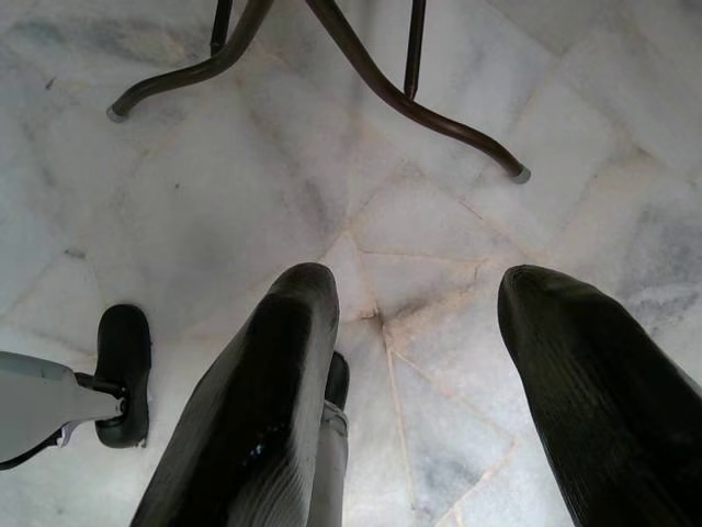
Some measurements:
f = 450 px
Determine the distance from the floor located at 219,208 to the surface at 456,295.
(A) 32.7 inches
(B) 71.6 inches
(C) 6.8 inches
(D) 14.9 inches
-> D
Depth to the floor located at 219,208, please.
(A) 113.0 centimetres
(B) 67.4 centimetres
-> B
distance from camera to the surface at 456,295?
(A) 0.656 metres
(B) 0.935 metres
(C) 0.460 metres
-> A
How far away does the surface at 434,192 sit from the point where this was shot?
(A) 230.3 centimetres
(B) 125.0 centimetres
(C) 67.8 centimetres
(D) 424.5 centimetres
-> C
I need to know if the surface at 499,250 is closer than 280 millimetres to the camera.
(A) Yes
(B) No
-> B
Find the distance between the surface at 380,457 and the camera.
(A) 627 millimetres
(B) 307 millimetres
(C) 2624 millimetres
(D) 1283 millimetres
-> A
